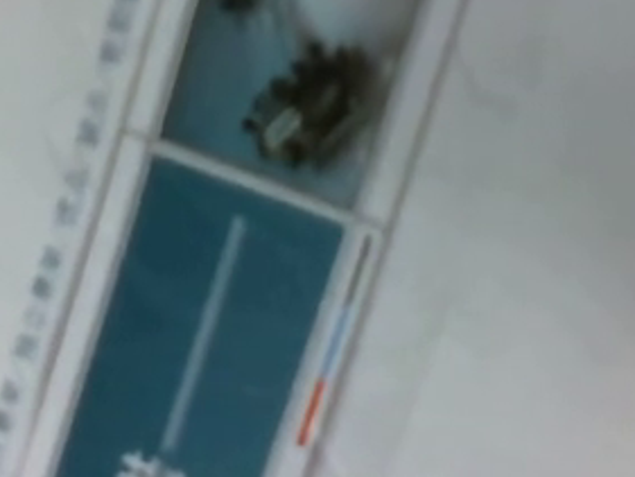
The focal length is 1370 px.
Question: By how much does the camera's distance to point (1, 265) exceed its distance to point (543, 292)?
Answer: 2.0 cm.

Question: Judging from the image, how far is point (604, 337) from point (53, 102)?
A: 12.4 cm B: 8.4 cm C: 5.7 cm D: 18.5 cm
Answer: C

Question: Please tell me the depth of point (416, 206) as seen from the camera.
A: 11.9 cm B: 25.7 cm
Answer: A

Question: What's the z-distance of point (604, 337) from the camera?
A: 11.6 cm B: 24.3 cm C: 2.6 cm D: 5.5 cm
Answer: A

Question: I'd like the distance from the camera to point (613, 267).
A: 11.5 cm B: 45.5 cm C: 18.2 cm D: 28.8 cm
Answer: A

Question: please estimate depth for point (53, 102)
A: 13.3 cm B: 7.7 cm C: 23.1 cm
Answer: A

